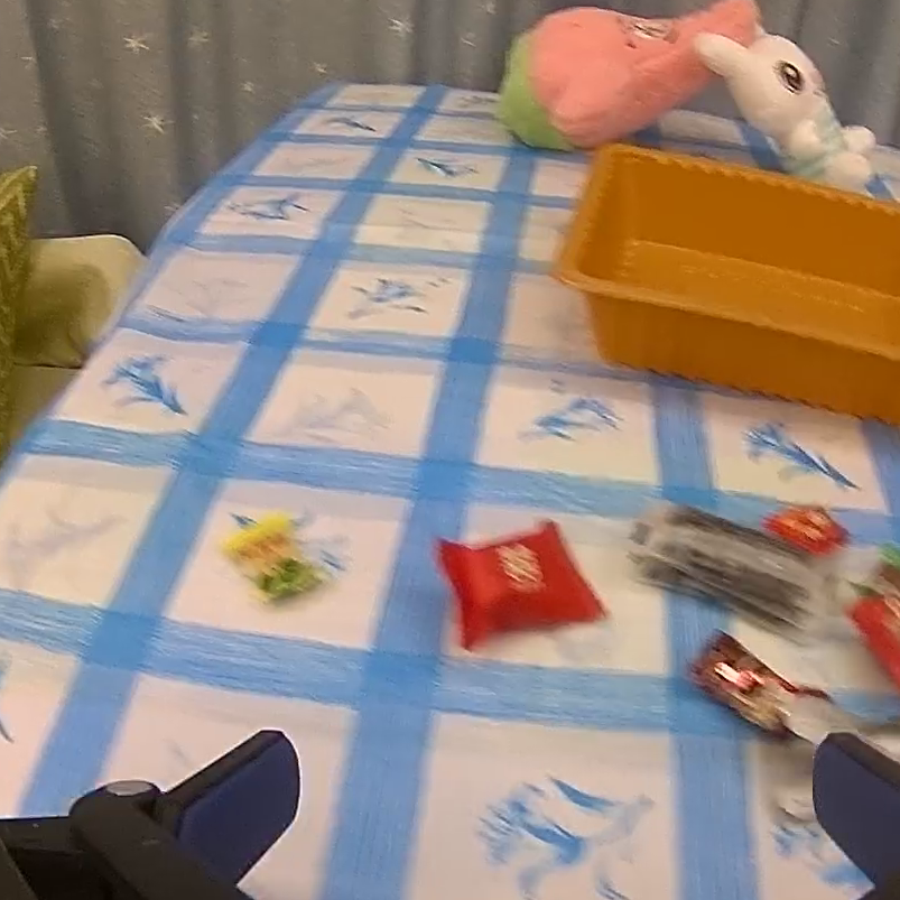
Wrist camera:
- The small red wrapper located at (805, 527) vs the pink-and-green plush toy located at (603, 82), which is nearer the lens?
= small red wrapper
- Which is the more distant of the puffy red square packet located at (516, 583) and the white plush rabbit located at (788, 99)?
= white plush rabbit
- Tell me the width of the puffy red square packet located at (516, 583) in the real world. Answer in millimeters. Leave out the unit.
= 39
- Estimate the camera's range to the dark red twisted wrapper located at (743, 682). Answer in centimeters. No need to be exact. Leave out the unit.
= 31
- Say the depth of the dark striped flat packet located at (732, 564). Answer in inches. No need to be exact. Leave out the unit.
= 13
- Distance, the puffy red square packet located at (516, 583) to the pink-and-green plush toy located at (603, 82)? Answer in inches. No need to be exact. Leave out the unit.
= 20
